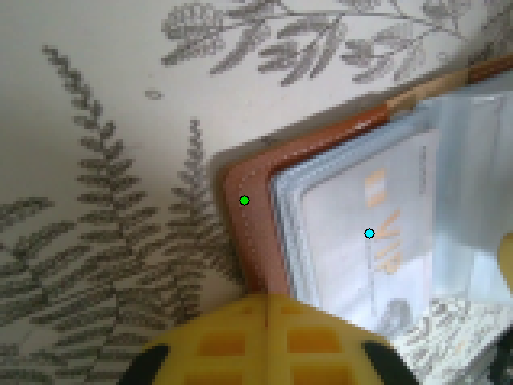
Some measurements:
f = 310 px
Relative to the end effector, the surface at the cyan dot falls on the right.
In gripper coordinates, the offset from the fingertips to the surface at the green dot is 0.01 m to the left, 0.04 m up and 0.00 m forward.
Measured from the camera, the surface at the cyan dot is 0.10 m away.
